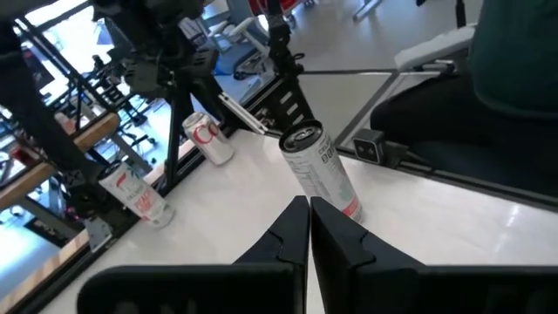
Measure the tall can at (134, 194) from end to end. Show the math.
Actual size ≈ 16.4 cm
Edge pixels: (107, 168), (166, 224)
Apparent size = √((166 − 107)² + (224 − 168)²) = 81 px
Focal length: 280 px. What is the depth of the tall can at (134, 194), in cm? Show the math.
Distance from the camera = focal length × actual size ÷ apparent size = 280 × 16.4 ÷ 81 = 56.7 cm
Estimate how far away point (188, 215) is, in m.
0.591
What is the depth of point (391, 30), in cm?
290.7
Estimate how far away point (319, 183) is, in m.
0.332
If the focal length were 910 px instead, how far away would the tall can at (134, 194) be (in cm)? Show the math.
Distance from the camera = focal length × actual size ÷ apparent size = 910 × 16.4 ÷ 81 = 184.2 cm
